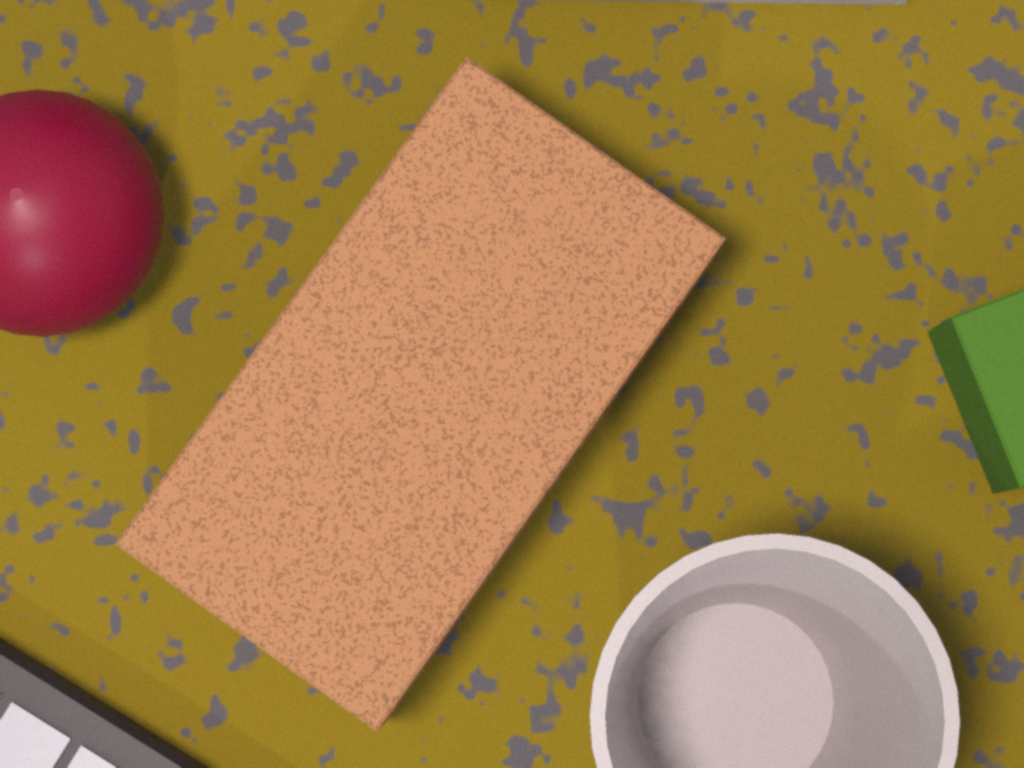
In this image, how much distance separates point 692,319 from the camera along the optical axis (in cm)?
62.3

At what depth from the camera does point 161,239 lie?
59.9 cm

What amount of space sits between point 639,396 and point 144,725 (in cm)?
14.2

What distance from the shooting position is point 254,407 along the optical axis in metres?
0.57

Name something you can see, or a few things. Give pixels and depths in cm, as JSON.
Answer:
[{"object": "box", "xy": [421, 394], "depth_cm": 56.9}]

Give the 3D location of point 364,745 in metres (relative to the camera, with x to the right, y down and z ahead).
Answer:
(-0.035, 0.086, 0.615)

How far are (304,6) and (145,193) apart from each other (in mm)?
73

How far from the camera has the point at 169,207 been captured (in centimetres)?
62.5

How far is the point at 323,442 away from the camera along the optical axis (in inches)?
22.37

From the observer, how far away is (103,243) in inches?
22.67

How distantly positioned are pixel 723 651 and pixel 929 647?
96 mm

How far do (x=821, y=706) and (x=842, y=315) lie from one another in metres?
0.09

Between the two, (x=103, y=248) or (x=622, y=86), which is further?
(x=622, y=86)

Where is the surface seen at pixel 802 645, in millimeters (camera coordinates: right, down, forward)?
(69, 62, 613)

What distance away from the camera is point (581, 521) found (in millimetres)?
619

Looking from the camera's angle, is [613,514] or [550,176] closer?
[550,176]

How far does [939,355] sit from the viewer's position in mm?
618

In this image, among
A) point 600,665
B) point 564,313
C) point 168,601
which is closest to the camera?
point 600,665
